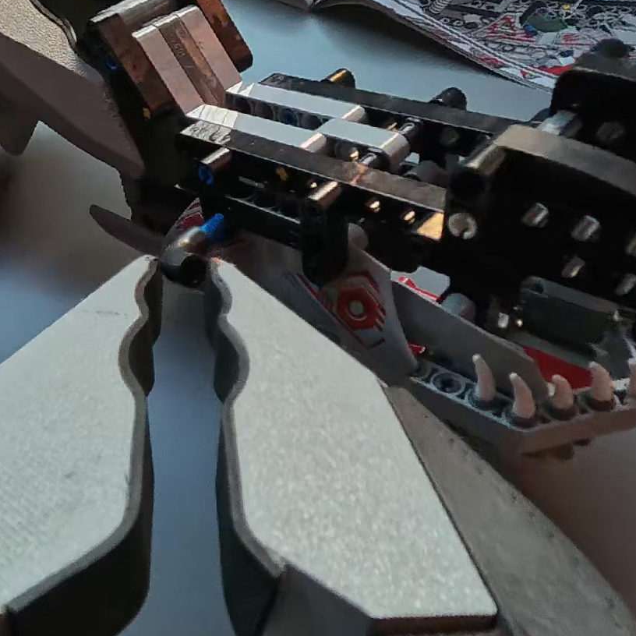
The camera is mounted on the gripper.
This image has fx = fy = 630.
In this photo, of the small dark grey curved connector near column 187, row 253 and the chassis near column 531, row 200, the one closer to the camera is the chassis.
The scene depth at point column 27, row 523 is 2.6 inches.
Taking point column 28, row 526 as the reference, point column 289, row 288 is farther away by 3.6 inches.
